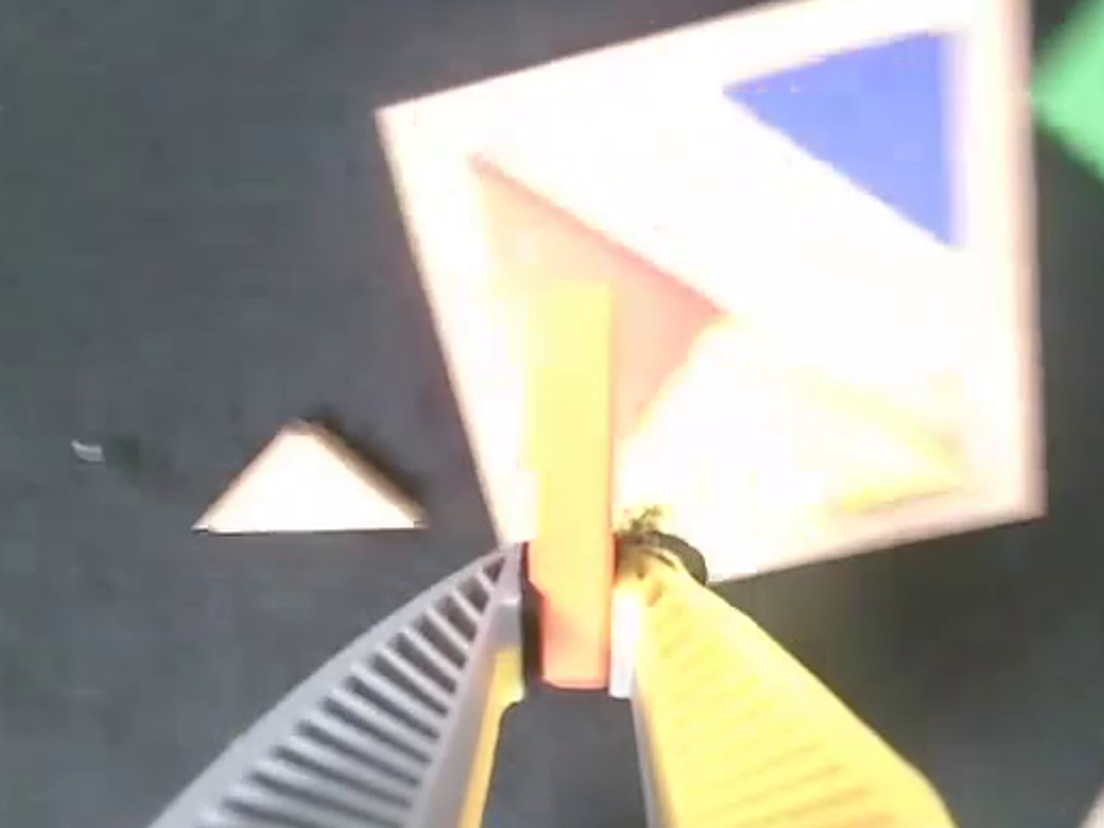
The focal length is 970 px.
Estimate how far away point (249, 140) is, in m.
0.197
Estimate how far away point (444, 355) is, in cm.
21.5
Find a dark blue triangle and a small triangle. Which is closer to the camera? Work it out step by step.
Dark blue triangle: pixel (864, 108), depth ≈ 19.0 cm
Small triangle: pixel (307, 483), depth ≈ 22.1 cm
Depths: 19.0 < 22.1
Closer to the camera: dark blue triangle
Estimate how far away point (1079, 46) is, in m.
0.185
